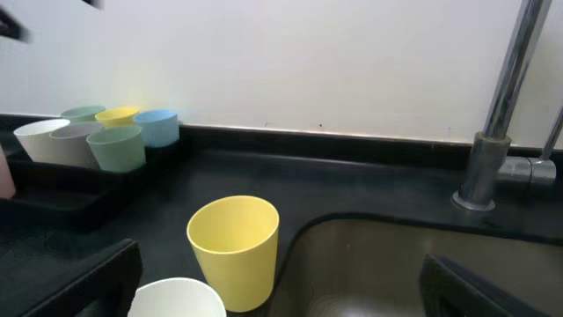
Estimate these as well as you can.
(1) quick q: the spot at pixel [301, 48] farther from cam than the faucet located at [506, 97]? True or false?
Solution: true
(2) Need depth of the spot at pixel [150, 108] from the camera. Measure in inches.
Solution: 23 inches or so.
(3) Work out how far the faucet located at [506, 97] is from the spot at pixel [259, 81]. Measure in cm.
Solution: I'd say 36 centimeters.
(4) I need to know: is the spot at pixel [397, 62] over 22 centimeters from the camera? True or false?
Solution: true
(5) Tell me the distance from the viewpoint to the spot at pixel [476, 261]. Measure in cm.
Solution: 31 centimeters, roughly.
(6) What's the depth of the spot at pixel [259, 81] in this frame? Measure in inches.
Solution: Close to 20 inches.
